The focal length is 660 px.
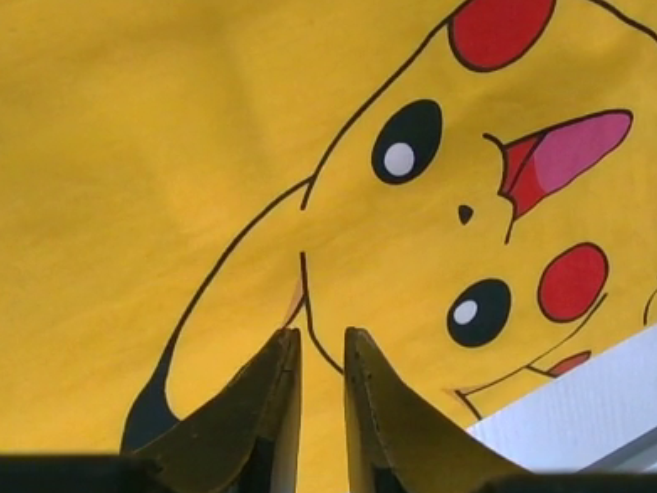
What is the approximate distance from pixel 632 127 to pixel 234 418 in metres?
0.204

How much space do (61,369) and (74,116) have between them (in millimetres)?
79

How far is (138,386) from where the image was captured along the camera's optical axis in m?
0.211

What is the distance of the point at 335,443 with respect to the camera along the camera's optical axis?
25.6 centimetres

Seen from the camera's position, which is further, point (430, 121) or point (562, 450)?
point (562, 450)

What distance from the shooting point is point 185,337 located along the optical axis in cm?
21.0

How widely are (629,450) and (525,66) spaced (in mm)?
229

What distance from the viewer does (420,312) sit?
24.2 centimetres

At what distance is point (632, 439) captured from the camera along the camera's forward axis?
1.107 feet

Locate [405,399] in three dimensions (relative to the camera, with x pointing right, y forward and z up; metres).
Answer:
(0.012, 0.101, -0.024)

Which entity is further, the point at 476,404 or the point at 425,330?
the point at 476,404

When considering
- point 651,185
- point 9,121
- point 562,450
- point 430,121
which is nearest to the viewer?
point 9,121

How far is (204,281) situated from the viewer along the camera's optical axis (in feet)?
0.666

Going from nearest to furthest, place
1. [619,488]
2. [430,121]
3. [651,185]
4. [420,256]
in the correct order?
[619,488]
[430,121]
[420,256]
[651,185]

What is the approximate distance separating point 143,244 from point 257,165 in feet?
0.134

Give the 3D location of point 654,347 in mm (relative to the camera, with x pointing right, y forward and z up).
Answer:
(152, 307, -47)

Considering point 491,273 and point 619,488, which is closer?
point 619,488

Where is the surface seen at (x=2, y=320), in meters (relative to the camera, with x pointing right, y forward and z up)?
(-0.094, 0.185, -0.021)

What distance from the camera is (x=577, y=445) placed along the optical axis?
321mm

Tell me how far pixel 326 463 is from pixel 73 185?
14.9 cm

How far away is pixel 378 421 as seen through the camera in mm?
91

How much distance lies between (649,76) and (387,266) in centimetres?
11.5

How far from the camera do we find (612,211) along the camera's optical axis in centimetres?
25.6
